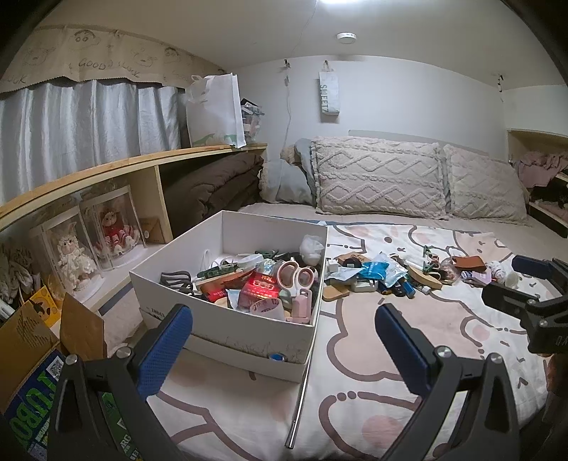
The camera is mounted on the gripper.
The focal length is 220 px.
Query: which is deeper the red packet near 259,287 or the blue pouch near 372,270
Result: The blue pouch
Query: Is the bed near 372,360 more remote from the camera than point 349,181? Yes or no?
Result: No
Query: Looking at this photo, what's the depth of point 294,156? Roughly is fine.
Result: 109 cm
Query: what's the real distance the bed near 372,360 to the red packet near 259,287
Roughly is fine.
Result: 21 cm
